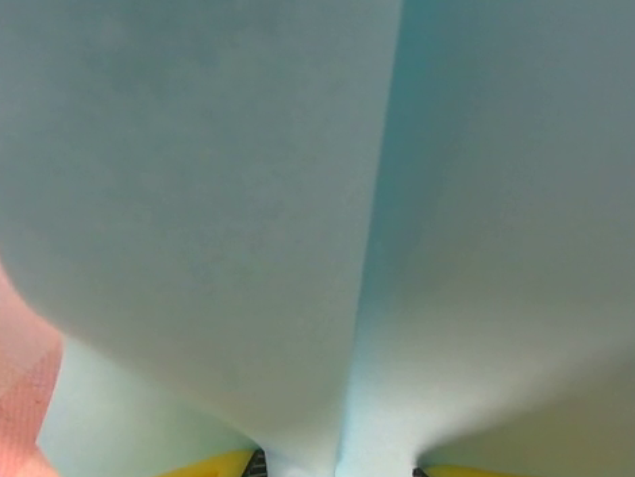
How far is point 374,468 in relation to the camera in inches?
3.51

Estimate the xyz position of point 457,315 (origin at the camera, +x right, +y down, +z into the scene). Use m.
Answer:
(0.019, 0.010, 0.069)

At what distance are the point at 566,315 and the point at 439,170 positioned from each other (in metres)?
0.024

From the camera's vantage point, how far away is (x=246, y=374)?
0.286ft

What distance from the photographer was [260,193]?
0.231 ft

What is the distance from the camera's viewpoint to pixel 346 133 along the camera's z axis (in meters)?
0.063

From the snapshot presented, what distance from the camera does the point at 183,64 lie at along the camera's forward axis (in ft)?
0.215

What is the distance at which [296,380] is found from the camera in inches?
3.33

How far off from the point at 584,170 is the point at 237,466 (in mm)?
63

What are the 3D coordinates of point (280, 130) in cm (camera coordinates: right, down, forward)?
(-0.4, -1.3, 6.5)

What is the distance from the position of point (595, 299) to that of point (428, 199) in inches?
0.92

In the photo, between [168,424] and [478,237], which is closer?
[478,237]

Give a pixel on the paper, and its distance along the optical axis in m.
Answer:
[324,152], 0.065 m

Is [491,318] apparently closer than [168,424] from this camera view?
Yes

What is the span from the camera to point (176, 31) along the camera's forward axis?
0.209 feet

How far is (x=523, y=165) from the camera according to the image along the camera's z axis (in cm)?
5.7
